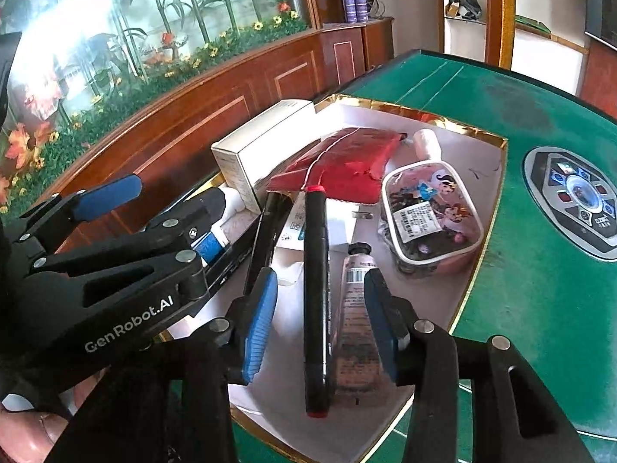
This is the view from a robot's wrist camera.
Report the depth value at the white gold-edged tray. Report lengths in millimeters.
Answer:
131mm
Let's figure out how wide the red-capped black marker is. Report lengths in millimeters.
Answer:
14mm
depth from camera for the cartoon-print case
Report lengths in millimeters.
Answer:
177mm
If I drew a straight line from the red-capped black marker near (315, 297) to the cartoon-print case near (431, 219), how long would it be in millimeters?
Answer:
99mm
From where this photo was taken, how far away is the red pouch in millimeters?
Answer:
193mm
what's the real distance the white gold-edged tray near (465, 288) to the hand-cream tube near (358, 323)
Report lengths in millimeters.
Answer:
70mm
